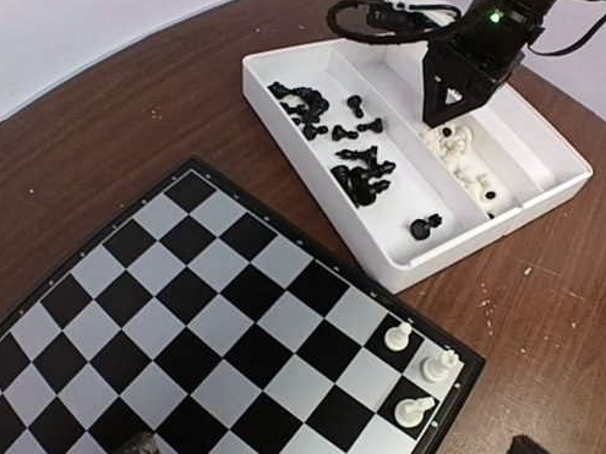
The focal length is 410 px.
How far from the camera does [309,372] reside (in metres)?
0.244

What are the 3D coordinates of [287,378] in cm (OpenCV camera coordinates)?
(-1.0, 9.2, 24.0)

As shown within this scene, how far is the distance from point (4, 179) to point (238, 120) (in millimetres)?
243

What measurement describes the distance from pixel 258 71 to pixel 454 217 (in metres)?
0.242

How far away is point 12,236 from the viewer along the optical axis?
0.296 meters

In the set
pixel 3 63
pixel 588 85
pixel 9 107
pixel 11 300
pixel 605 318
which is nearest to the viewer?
pixel 11 300

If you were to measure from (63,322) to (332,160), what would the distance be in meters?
0.255

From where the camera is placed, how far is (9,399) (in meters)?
0.209

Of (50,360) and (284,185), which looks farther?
(284,185)

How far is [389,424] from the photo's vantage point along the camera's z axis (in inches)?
8.95

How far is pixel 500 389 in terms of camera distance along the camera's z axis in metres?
0.259

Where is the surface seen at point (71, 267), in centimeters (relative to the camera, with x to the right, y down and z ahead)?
(-17.0, 2.7, 26.9)

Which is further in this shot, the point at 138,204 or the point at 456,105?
the point at 456,105

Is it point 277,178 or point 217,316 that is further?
point 277,178

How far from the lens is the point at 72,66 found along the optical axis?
1.453 ft

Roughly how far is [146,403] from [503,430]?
0.241 meters

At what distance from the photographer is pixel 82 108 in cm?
39.2

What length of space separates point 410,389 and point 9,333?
0.915ft

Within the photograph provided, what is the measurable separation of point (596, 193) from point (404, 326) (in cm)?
33.0

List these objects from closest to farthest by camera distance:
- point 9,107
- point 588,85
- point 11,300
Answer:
point 11,300 < point 9,107 < point 588,85

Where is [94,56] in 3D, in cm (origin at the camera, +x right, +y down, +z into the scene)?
(-27.2, -22.2, 46.1)

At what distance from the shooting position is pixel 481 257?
1.064ft

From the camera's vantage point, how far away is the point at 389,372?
0.810 ft
